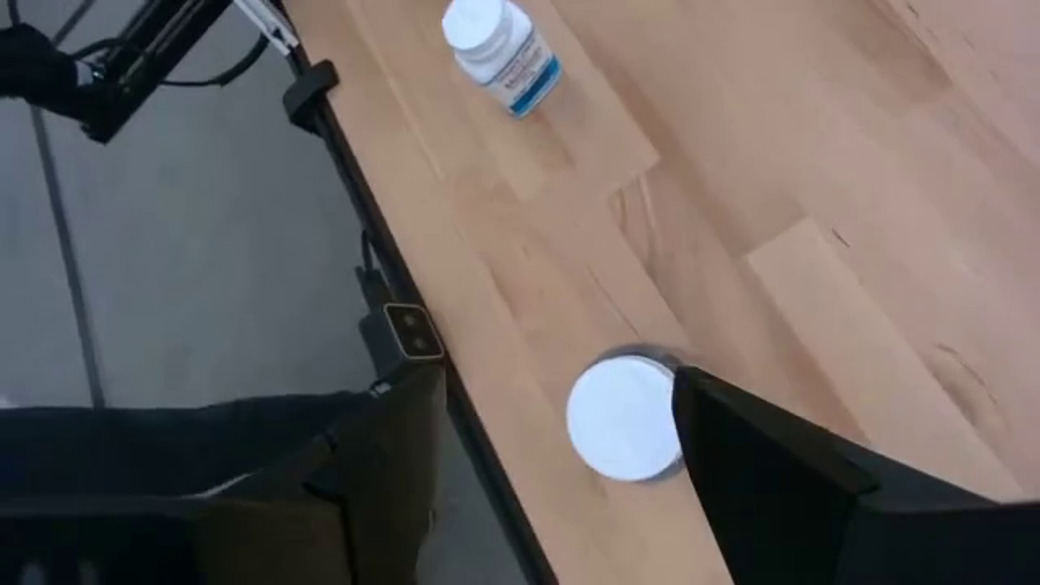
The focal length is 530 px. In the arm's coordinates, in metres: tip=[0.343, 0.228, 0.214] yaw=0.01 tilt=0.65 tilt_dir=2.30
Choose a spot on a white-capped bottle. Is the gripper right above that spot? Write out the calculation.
White-capped bottle: pixel (623, 418)
Where the gripper would land: (704, 368)
Offset right in the image ≈ -0.018 m
Offset up in the image ≈ -0.019 m
Image right, in the arm's axes = (cos(yaw), sin(yaw)) = (cos(0.01), sin(0.01)) = (1.000, 0.010)
Image up, in the arm's axes = (-sin(yaw), cos(yaw)) = (-0.010, 1.000)
Move = offset right × image right + offset up × image up = -0.018 × (1.000, 0.010) + (-0.019) × (-0.010, 1.000) = (-0.018, -0.019) m
Goal = tip + move = (0.343, 0.228) + (-0.018, -0.019) = (0.325, 0.209) m
Length of the move = √((-0.018)² + (-0.019)²) = 0.026 m
Lined up (within 0.02 m)? 0.026 ≥ 0.02, so no
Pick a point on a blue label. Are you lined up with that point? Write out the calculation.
Blue label: pixel (537, 85)
Where the gripper would land: (704, 368)
Offset right in the image ≈ -0.098 m
Offset up in the image ≈ 0.189 m
Image right, in the arm's axes = (cos(yaw), sin(yaw)) = (cos(0.01), sin(0.01)) = (1.000, 0.010)
Image up, in the arm's axes = (-sin(yaw), cos(yaw)) = (-0.010, 1.000)
Move = offset right × image right + offset up × image up = -0.098 × (1.000, 0.010) + 0.189 × (-0.010, 1.000) = (-0.100, 0.188) m
Goal = tip + move = (0.343, 0.228) + (-0.100, 0.188) = (0.243, 0.416) m
Length of the move = √((-0.100)² + 0.188²) = 0.213 m
Lined up (within 0.02 m)? 0.213 ≥ 0.02, so no
